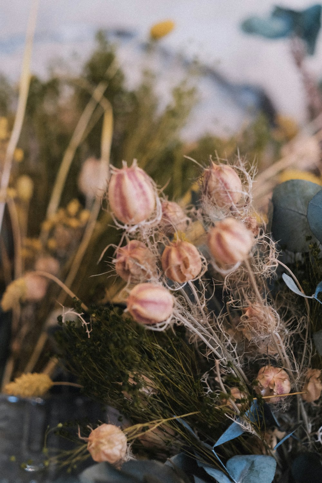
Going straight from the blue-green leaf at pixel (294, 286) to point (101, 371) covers 0.091 m.
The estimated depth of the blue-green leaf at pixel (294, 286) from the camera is 0.232 m.
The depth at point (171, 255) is 0.212 m.
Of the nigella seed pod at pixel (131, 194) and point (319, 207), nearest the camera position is the nigella seed pod at pixel (131, 194).
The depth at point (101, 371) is 0.245 m.
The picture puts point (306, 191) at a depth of 0.261 m.
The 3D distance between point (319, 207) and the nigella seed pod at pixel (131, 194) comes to 0.088 m.
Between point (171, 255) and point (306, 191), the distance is 0.085 m.
